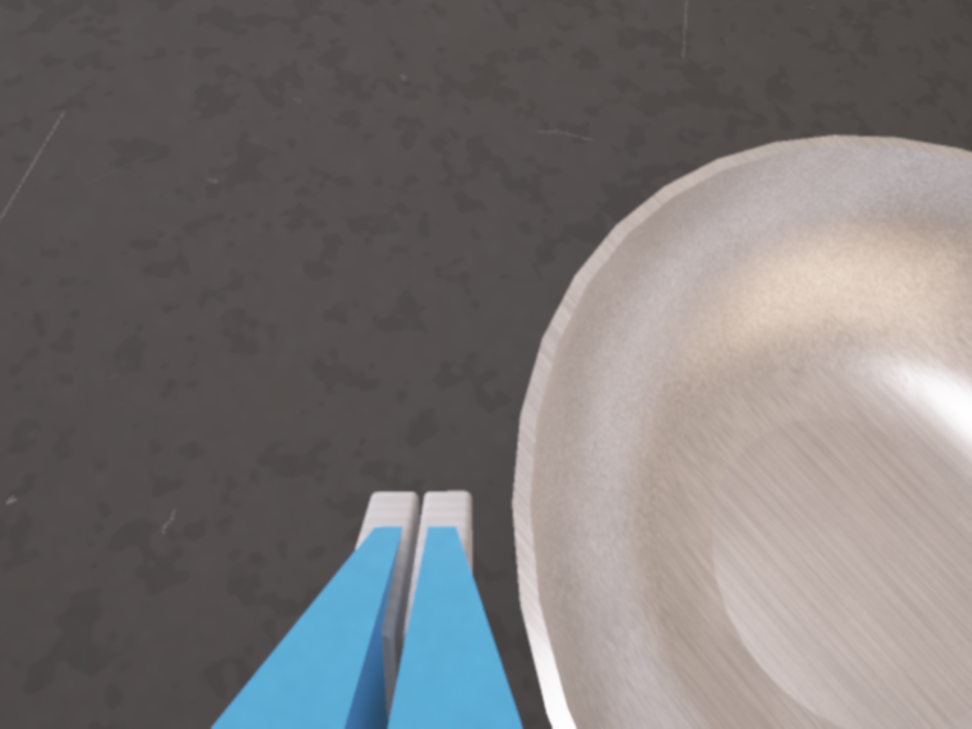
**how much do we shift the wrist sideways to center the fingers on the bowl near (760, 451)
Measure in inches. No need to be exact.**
right: 3

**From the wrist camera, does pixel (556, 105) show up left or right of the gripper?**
right

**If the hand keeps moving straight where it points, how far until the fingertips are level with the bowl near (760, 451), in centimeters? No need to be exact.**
6

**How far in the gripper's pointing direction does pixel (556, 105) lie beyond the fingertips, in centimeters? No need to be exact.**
14

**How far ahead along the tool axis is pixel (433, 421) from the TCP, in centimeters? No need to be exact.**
6

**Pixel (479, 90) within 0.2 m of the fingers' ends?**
Yes

